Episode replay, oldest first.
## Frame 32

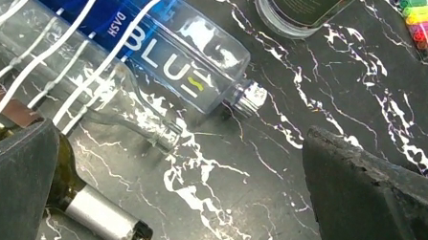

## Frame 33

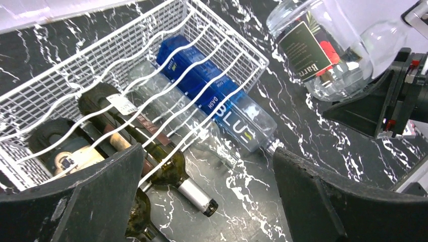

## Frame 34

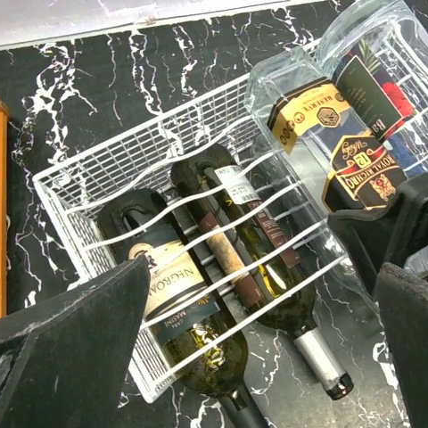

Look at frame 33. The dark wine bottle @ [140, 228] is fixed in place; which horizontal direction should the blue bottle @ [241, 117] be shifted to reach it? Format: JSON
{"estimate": "left"}
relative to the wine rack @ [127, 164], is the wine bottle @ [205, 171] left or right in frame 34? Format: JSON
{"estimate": "right"}
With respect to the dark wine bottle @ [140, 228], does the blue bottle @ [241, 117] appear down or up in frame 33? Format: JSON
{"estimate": "up"}
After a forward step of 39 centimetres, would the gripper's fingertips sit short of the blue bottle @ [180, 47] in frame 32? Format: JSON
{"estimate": false}
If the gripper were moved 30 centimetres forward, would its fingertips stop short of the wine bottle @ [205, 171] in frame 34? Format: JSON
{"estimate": false}
